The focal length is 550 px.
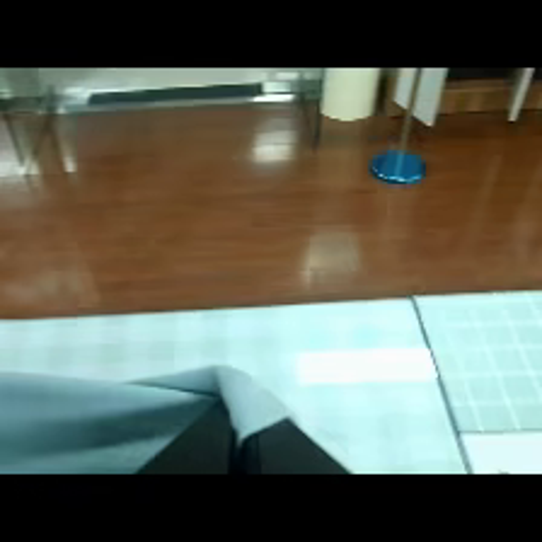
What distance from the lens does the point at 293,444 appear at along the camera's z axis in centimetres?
15.2

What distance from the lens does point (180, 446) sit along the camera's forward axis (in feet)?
0.485

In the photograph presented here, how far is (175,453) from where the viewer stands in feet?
0.465
